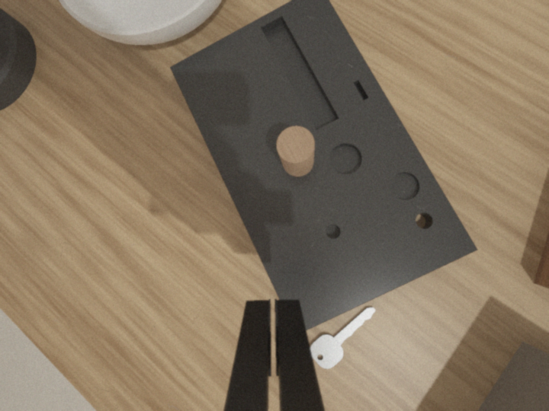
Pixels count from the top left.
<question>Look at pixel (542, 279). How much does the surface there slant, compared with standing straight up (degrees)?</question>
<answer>0°</answer>
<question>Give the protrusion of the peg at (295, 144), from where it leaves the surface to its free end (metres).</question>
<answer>0.037 m</answer>
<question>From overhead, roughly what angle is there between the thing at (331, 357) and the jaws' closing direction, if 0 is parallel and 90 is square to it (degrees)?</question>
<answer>41°</answer>
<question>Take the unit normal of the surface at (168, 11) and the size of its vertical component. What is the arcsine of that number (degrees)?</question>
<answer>90°</answer>
